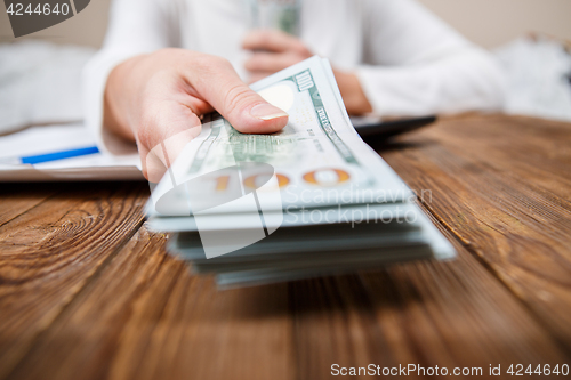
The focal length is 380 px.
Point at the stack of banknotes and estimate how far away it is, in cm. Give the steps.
Pixel: (290, 194)
Opposite edges: (153, 190), (413, 199)
Apparent size = sqrt((413 - 153)^2 + (199 - 190)^2) = 260 px
Real size ≈ 6.7 cm
Distance from the camera = focal length * real size / apparent size = 380 * 6.7 / 260 = 9.8 cm
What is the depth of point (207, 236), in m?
0.099
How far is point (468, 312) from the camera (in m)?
0.086
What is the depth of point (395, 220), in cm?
9.4
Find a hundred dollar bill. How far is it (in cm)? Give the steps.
Pixel: (282, 155)
Opposite edges: (154, 190), (362, 142)
Apparent size = sqrt((362 - 154)^2 + (190 - 142)^2) = 213 px
Real size ≈ 6.2 cm
Distance from the camera = focal length * real size / apparent size = 380 * 6.2 / 213 = 11.1 cm
